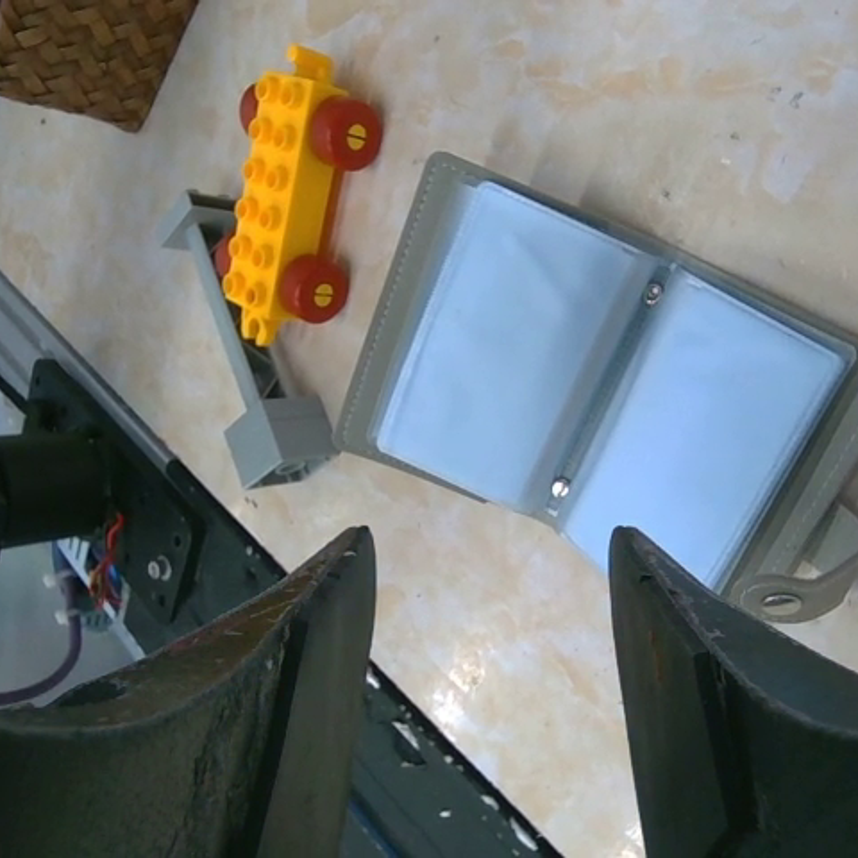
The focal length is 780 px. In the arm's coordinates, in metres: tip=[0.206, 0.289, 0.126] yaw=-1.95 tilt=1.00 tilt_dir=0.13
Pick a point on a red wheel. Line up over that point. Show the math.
Red wheel: pixel (347, 124)
Going straight down, the gripper lands at: (699, 495)
Error right in the picture ≈ -0.143 m
Error up in the picture ≈ 0.135 m
Picture right, in the arm's axes = (cos(yaw), sin(yaw)) = (cos(-1.95), sin(-1.95)) = (-0.370, -0.929)
Picture up, in the arm's axes = (-sin(yaw), cos(yaw)) = (0.929, -0.370)
Move = error right * picture right + error up * picture up = -0.143 * (-0.370, -0.929) + 0.135 * (0.929, -0.370) = (0.178, 0.083) m
New position = tip + move = (0.206, 0.289) + (0.178, 0.083) = (0.384, 0.372) m
Distance to move = sqrt(0.178^2 + 0.083^2) = 0.196 m
Lined up before the move (within 0.02 m)? 0.196 >= 0.02, so no
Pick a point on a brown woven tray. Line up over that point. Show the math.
Brown woven tray: pixel (68, 54)
Going straight down, the gripper lands at: (699, 495)
Error right in the picture ≈ -0.291 m
Error up in the picture ≈ 0.187 m
Picture right, in the arm's axes = (cos(yaw), sin(yaw)) = (cos(-1.95), sin(-1.95)) = (-0.370, -0.929)
Picture up, in the arm's axes = (-sin(yaw), cos(yaw)) = (0.929, -0.370)
Move = error right * picture right + error up * picture up = -0.291 * (-0.370, -0.929) + 0.187 * (0.929, -0.370) = (0.281, 0.201) m
New position = tip + move = (0.206, 0.289) + (0.281, 0.201) = (0.487, 0.490) m
Distance to move = sqrt(0.281^2 + 0.201^2) = 0.345 m
Lined up before the move (within 0.02 m)? 0.345 >= 0.02, so no
